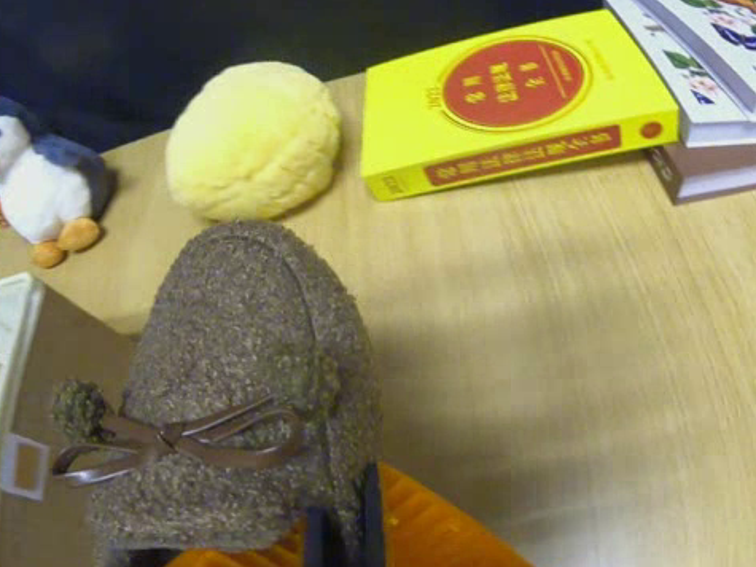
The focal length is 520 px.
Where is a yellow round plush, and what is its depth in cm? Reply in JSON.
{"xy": [253, 137], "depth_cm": 40.0}
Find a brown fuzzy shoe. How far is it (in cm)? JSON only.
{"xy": [245, 383], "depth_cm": 13.7}
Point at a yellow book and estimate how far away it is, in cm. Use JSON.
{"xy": [506, 102], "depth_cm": 39.9}
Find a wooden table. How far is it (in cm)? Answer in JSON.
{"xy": [717, 416], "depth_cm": 26.1}
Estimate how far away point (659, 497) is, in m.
0.250
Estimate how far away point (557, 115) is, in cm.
36.9
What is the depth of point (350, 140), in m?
0.494
